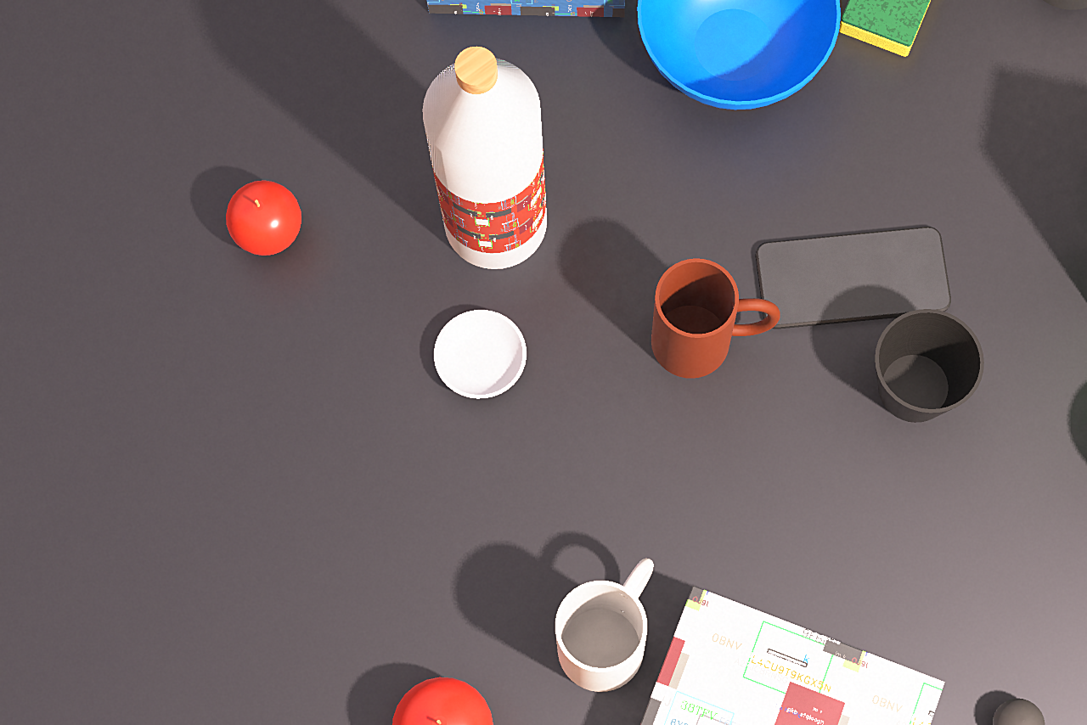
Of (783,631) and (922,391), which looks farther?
(922,391)

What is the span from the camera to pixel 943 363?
168.2cm

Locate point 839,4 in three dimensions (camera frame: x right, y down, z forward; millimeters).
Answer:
(249, -301, 1715)

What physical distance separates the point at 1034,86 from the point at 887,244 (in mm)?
200

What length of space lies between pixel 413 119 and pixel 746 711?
58.7cm

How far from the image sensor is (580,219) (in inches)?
68.46

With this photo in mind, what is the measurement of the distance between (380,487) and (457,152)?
320mm

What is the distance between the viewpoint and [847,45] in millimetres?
1780

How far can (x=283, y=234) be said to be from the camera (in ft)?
5.561

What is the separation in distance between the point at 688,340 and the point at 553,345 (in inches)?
5.98

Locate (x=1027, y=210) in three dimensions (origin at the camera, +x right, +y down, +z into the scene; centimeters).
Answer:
(41.1, -13.0, 173.2)

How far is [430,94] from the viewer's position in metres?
1.512

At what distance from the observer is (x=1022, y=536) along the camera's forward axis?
1.652m

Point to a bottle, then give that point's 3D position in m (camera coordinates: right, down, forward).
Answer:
(487, 159), at (-0.041, -0.150, 1.501)

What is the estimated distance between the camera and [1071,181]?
1.739 m

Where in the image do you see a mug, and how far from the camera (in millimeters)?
(603,631), 1634 millimeters

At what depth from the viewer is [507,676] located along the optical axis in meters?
1.629

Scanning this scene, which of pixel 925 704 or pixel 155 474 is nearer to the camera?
pixel 925 704

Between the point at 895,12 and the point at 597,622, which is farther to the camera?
the point at 895,12
